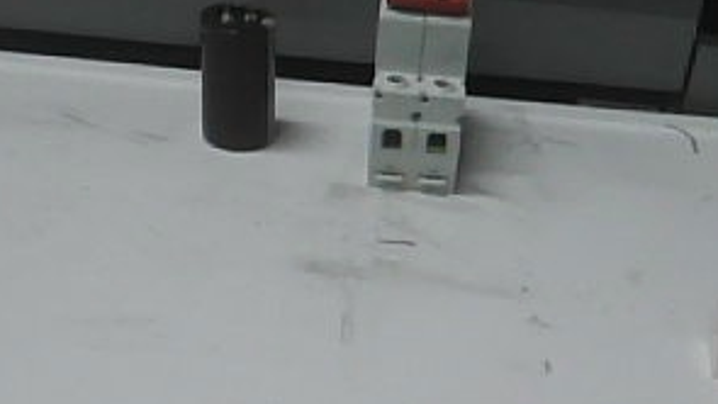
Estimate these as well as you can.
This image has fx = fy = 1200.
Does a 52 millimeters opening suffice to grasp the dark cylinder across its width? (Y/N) Y
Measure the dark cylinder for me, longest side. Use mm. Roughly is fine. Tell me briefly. The real-world length of the dark cylinder comes to approximately 56 millimeters.
